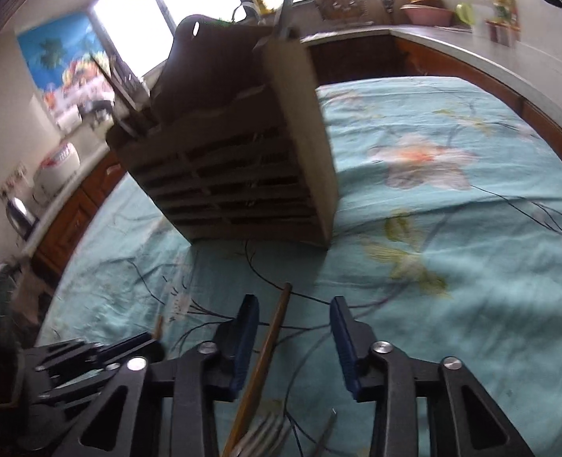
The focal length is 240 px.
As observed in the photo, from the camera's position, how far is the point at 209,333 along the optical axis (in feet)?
0.48

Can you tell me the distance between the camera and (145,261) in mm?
224

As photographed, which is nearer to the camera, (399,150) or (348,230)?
(348,230)

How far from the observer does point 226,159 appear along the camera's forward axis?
12.6cm

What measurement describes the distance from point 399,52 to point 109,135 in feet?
3.60

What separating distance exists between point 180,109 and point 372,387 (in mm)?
149

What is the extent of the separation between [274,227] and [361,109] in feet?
0.73

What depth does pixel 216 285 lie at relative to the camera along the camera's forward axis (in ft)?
0.56

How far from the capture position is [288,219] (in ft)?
0.50

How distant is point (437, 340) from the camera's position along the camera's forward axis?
9.6 cm

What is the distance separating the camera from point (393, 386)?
5.6 centimetres

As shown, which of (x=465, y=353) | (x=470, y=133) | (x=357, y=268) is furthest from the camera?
(x=470, y=133)

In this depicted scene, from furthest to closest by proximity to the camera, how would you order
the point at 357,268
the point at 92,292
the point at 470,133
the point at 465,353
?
the point at 92,292
the point at 470,133
the point at 357,268
the point at 465,353

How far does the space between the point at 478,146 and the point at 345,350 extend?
23.1cm

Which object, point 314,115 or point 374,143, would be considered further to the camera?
point 374,143

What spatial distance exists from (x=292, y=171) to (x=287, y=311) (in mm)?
81

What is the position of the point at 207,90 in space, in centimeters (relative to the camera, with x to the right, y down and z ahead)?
(-3.6, -6.7, 10.1)

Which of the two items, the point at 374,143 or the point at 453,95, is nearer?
the point at 374,143

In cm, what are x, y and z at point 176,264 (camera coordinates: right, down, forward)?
(-9.4, 3.1, 20.3)

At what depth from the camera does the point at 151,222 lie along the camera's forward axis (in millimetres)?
270

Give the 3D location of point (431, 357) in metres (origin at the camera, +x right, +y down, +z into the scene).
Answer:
(0.075, 0.064, 0.092)

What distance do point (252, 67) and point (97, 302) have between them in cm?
28.6

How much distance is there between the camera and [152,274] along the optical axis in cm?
20.6
